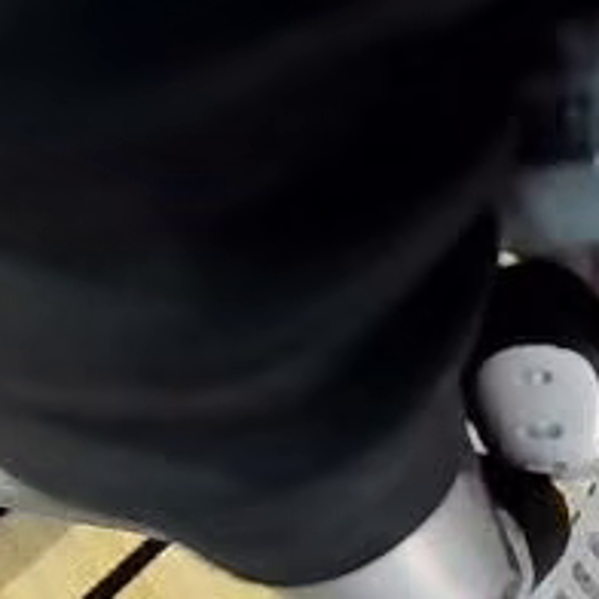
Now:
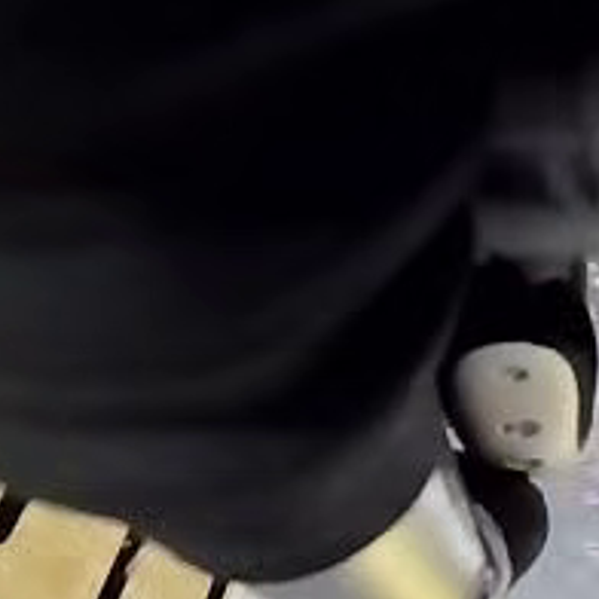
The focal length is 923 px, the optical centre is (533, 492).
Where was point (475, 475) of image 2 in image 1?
on the gripper
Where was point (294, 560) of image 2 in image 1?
on the gripper
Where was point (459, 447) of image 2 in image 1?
on the gripper
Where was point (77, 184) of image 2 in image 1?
on the gripper
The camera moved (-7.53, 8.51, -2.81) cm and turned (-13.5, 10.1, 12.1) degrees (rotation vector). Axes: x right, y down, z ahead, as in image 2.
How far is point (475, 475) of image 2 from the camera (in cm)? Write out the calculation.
Same point in image 1: it moves with the camera, so can't triangulate
Estimated depth ≈ 10.5 cm
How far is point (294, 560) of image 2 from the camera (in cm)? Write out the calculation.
Same point in image 1: it moves with the camera, so can't triangulate
Estimated depth ≈ 8.4 cm
